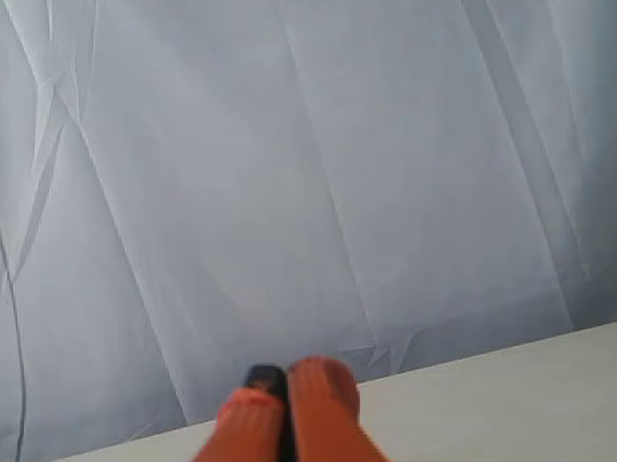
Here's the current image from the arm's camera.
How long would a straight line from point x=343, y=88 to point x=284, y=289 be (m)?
0.227
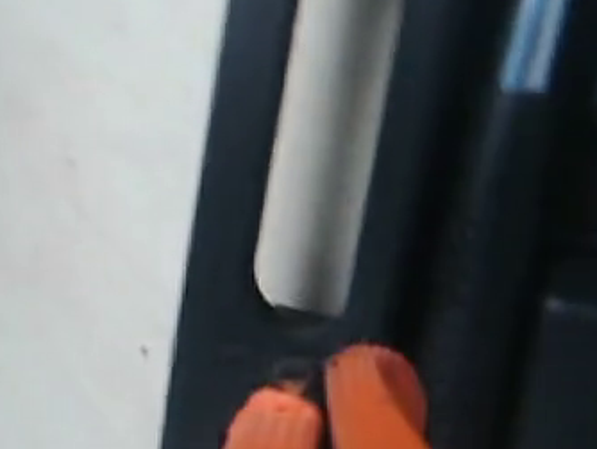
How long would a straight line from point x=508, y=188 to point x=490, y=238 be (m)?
0.010
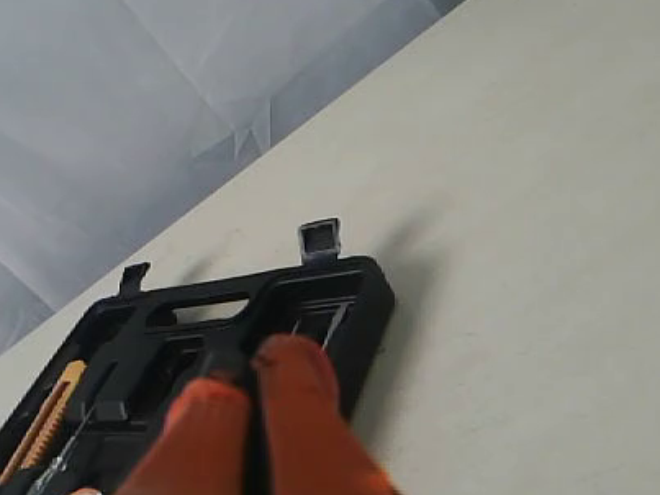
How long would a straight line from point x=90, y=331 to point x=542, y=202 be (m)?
0.324
